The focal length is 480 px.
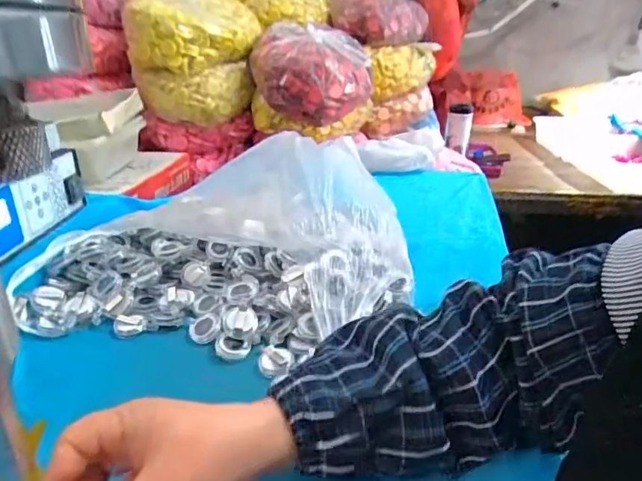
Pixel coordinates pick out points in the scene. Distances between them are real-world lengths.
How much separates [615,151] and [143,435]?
160.5 cm

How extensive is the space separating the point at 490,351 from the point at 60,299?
419mm

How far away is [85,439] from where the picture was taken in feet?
0.83

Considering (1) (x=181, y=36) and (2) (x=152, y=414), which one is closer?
(2) (x=152, y=414)

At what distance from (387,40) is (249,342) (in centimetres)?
102.1

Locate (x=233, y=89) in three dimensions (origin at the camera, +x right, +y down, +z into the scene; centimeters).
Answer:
(-18.8, -32.5, 102.2)

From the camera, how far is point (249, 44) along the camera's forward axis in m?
1.05

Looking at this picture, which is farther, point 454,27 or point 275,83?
point 454,27

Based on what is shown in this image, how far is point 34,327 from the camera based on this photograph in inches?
18.08

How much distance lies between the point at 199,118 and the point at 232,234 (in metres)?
0.63

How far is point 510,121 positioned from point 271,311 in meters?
1.70

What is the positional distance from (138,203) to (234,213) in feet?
0.65

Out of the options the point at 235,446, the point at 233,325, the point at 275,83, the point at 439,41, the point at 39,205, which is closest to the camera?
the point at 235,446

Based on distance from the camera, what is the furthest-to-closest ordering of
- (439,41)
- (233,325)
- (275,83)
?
(439,41)
(275,83)
(233,325)

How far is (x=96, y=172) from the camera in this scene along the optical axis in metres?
0.88

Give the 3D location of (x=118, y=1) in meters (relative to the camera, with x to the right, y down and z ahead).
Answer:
(-0.480, -0.568, 1.128)

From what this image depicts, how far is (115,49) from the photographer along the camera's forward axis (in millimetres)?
1109

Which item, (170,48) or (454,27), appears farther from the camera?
(454,27)

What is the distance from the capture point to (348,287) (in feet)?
1.46

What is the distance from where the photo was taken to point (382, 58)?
117.5cm

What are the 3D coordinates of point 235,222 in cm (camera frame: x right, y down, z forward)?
(-9.7, -2.0, 54.1)

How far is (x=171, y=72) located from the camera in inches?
38.46

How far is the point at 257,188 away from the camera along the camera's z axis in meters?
0.64
